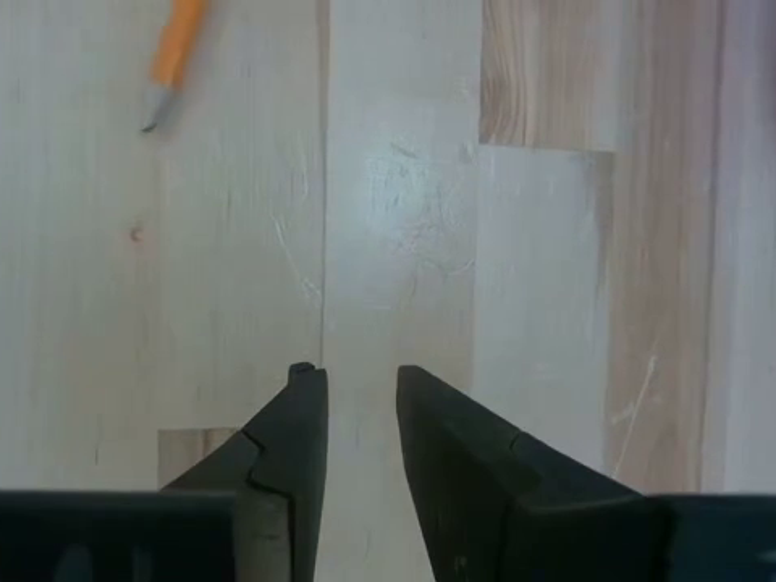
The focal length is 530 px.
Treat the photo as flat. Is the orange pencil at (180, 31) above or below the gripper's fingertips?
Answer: The orange pencil at (180, 31) appears above the gripper's fingertips in the photo.
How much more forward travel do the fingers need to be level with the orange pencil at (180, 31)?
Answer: Looks like 5.1 centimeters.
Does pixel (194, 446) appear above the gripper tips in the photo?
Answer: No.
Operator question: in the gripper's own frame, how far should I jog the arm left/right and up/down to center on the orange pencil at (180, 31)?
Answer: Go 4.5 centimeters left and 7.1 centimeters up.
